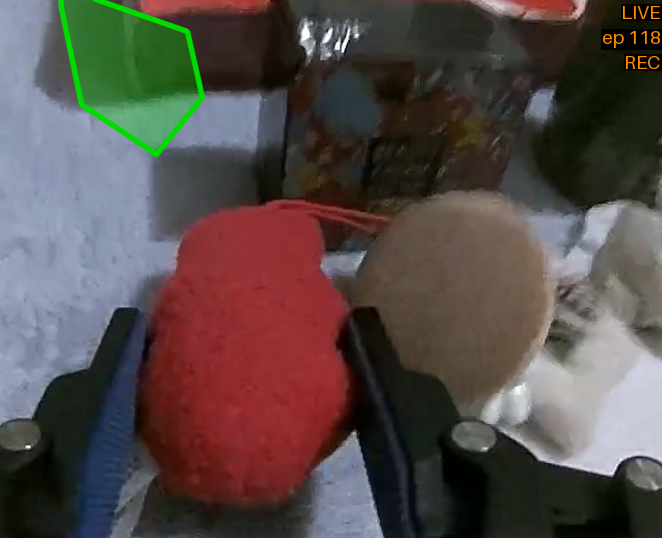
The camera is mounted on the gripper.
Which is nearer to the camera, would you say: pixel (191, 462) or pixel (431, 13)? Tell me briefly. Depth-wise, of pixel (191, 462) and pixel (431, 13), the nearer is pixel (191, 462).
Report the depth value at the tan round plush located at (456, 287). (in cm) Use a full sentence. In camera coordinates, the tan round plush located at (456, 287) has a depth of 13.6 centimeters.
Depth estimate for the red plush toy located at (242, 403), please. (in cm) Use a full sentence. From the lens, the red plush toy located at (242, 403) is about 9.6 centimeters away.
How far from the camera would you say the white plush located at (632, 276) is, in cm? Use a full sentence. The z-distance from the camera to the white plush located at (632, 276) is 17.3 centimeters.
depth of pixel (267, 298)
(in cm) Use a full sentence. In this image, the depth of pixel (267, 298) is roughly 11.2 centimeters.
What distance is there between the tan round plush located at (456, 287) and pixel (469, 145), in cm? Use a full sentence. The tan round plush located at (456, 287) and pixel (469, 145) are 4.6 centimeters apart.
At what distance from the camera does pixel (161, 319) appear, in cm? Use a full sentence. Relative to the camera, pixel (161, 319) sits at a depth of 11.1 centimeters.
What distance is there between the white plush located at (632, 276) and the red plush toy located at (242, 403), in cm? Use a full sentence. The vector from the white plush located at (632, 276) to the red plush toy located at (242, 403) has a length of 13.5 centimeters.
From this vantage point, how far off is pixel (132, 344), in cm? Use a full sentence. The estimated depth of pixel (132, 344) from the camera is 10.5 centimeters.
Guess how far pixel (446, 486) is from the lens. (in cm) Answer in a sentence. The distance between the camera and pixel (446, 486) comes out to 8.0 centimeters.
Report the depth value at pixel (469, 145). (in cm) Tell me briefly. Pixel (469, 145) sits 16.0 centimeters from the camera.
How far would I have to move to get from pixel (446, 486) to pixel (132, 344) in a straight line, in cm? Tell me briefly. As the crow flies, pixel (446, 486) to pixel (132, 344) is 6.0 centimeters.
